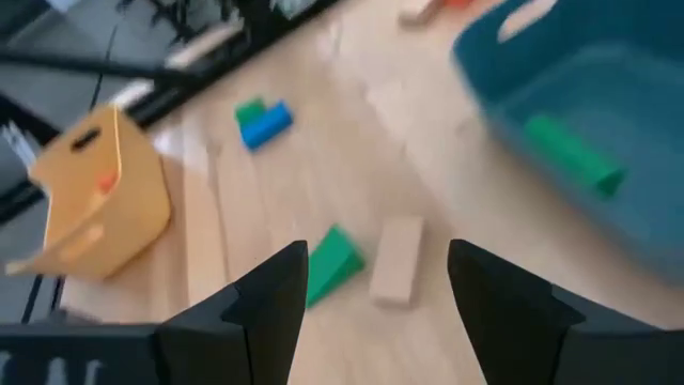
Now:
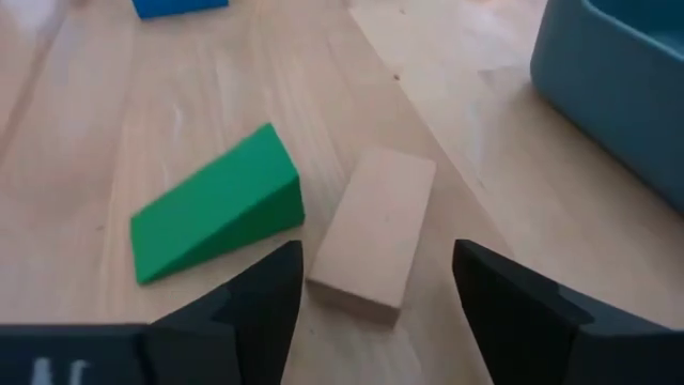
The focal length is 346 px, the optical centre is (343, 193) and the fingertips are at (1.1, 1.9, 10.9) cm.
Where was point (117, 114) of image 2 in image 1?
[263, 222]
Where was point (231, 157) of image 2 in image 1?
[323, 246]
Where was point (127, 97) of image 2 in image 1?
[264, 210]
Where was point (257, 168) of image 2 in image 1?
[336, 249]
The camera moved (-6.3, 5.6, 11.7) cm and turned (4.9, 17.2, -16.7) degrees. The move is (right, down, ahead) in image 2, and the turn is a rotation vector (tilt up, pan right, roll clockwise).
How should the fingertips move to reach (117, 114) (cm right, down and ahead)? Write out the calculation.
Same point in image 1: (263, 222)
Lens distortion: small
Corrected for the turn = (263, 222) rotated by (-4.9, -17.2, 16.7) degrees = (131, 213)
Disparity in y = 213 - 114 = 99 px
Pixels from centre = 213 - 193 = 20 px
Depth = (focal length · move down - pixels from centre · move ahead) / disparity = (346 · 5.6 - 20 · 11.7) / 99 = (1937.6 - 234) / 99 = 1703.6 / 99 = 17.2 cm
Right of the camera = (x - centre x) · depth / focal length = (117 - 343) · 17.2 / 346 = -11.2 cm
Down from the camera = (y - centre y) · depth / focal length = (114 - 193) · 17.2 / 346 = -3.9 cm
Offset = (right, down, depth) - fingertips = (-11.2, -3.9, 17.2) - (1.1, 1.9, 10.9) = (-12.3, -5.8, 6.3) cm
Between the fingers? no
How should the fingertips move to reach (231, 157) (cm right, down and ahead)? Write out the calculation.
Same point in image 1: (323, 246)
Lens distortion: small
Corrected for the turn = (323, 246) rotated by (-4.9, -17.2, 16.7) degrees = (193, 257)
Disparity in y = 257 - 157 = 100 px
Pixels from centre = 257 - 193 = 64 px
Depth = (focal length · move down - pixels from centre · move ahead) / disparity = (346 · 5.6 - 64 · 11.7) / 100 = (1937.6 - 748.8) / 100 = 1188.8 / 100 = 11.9 cm
Right of the camera = (x - centre x) · depth / focal length = (231 - 343) · 11.9 / 346 = -3.9 cm
Down from the camera = (y - centre y) · depth / focal length = (157 - 193) · 11.9 / 346 = -1.2 cm
Offset = (right, down, depth) - fingertips = (-3.9, -1.2, 11.9) - (1.1, 1.9, 10.9) = (-5.0, -3.1, 1.0) cm
Between the fingers? no
